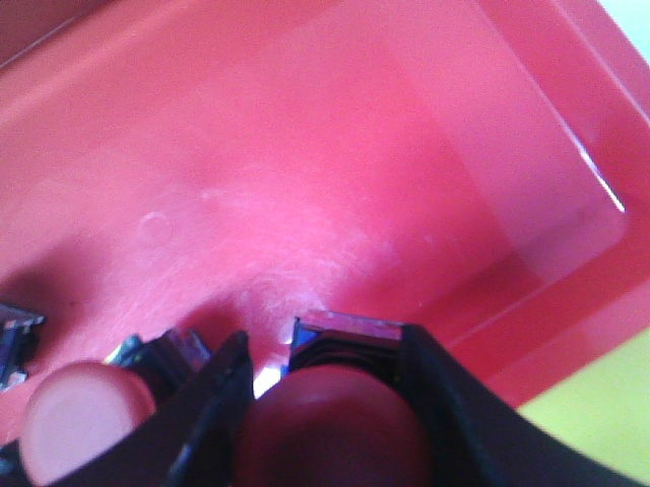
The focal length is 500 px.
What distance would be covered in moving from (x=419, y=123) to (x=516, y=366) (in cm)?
10.9

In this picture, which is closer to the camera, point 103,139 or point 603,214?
point 603,214

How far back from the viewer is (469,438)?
0.07 m

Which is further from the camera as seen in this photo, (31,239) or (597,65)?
(31,239)

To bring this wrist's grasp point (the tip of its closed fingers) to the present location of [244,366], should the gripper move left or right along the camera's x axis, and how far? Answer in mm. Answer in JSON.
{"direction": "left", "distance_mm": 17}

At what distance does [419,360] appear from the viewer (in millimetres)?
96

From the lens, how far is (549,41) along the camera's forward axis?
8.15 inches

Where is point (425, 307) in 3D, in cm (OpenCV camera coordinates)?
(4.1, 3.2, 21.0)

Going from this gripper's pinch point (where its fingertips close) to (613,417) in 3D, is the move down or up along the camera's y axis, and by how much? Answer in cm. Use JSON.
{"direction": "down", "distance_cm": 4.0}

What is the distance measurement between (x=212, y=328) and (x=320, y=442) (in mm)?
142

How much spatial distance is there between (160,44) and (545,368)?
21.7 centimetres

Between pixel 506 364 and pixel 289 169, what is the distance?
12.0 centimetres

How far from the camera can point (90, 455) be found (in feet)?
0.45

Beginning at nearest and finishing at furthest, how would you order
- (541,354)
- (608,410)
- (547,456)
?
(547,456) → (541,354) → (608,410)

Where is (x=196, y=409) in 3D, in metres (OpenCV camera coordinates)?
(-0.021, 0.028, 0.081)

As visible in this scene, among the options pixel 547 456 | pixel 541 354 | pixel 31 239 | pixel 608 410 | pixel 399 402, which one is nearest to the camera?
pixel 547 456

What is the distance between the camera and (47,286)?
0.23 meters

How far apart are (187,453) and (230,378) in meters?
0.02

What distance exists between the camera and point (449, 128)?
0.718 ft

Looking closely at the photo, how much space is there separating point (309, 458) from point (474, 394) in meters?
0.03

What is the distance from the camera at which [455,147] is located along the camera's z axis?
21.7 cm

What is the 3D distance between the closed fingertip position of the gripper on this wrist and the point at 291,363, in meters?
0.009

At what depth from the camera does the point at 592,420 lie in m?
0.20

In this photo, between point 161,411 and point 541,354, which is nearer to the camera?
point 161,411

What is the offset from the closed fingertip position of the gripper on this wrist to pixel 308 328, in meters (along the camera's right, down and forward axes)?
(-0.006, -0.008, 0.008)

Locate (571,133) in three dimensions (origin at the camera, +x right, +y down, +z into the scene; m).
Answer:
(0.103, -0.042, 0.212)

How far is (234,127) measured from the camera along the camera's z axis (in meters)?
0.23
